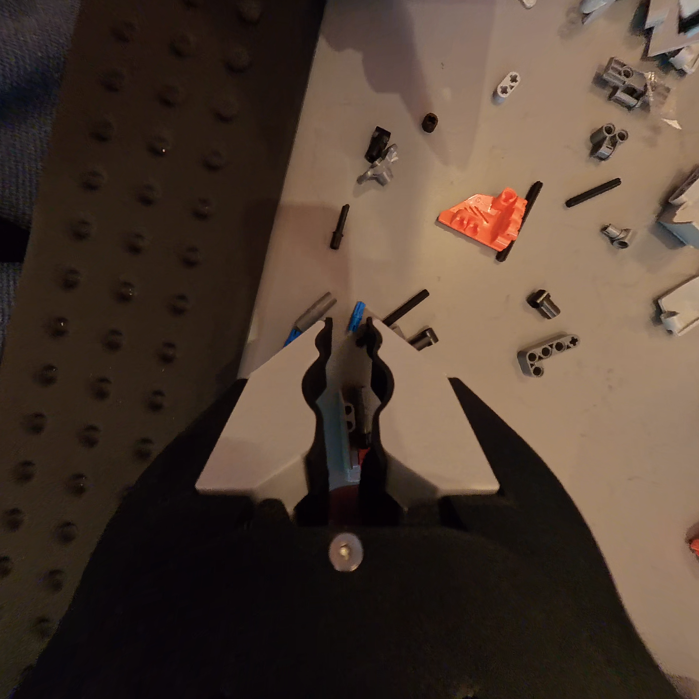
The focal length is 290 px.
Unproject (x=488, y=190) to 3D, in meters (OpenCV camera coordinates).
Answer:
(0.075, -0.086, 0.160)

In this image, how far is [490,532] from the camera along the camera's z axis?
0.06m

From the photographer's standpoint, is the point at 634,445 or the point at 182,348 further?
the point at 634,445

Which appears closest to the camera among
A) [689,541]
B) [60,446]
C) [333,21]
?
[60,446]

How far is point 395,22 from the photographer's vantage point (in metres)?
0.15

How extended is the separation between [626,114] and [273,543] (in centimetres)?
26.0

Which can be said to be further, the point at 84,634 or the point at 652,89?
the point at 652,89

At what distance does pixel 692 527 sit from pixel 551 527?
8.31 inches

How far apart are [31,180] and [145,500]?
16.7 centimetres

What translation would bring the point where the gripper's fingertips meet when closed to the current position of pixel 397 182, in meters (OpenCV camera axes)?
(0.025, -0.074, 0.004)

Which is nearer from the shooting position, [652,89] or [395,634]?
[395,634]

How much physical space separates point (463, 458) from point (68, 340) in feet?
0.53

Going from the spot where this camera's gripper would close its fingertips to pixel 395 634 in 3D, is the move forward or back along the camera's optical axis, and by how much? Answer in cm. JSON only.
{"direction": "back", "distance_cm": 11.2}

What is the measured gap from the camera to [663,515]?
17.1 cm

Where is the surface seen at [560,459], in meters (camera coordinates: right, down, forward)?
(0.120, 0.063, 0.166)

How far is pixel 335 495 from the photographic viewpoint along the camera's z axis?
0.16 meters

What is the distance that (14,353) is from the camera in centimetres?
12.4

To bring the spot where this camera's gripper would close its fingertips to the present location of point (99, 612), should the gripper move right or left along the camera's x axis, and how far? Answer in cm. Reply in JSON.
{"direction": "left", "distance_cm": 3.9}

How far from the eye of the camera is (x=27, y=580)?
0.414 feet

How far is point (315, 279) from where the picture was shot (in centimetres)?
15.4

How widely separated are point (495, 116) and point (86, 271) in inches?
8.48

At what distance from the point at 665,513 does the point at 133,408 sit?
29.0cm

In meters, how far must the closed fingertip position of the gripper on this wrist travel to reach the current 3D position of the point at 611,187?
0.16

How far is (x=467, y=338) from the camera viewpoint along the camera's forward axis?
0.529 feet

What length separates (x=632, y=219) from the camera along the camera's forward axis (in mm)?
166

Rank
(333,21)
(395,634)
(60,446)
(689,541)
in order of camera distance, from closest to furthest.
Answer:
(395,634) → (60,446) → (333,21) → (689,541)

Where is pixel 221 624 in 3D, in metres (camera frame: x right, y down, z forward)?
(-0.018, 0.039, 0.042)
